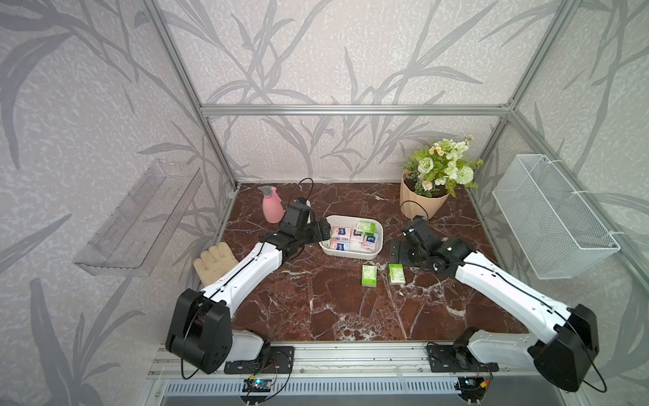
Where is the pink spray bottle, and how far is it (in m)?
(273, 211), 1.047 m
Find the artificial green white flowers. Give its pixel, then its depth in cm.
(432, 166), 89.7 cm
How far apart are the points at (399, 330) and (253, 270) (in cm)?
54.6
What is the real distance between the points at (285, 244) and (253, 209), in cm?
60.3
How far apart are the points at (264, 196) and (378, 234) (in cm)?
48.2
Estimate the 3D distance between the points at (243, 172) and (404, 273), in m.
0.88
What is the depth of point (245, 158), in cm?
115.6
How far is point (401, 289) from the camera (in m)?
0.89
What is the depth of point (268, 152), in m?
1.14
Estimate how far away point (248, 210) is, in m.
1.12
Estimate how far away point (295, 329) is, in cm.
80.9
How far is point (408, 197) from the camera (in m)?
0.98
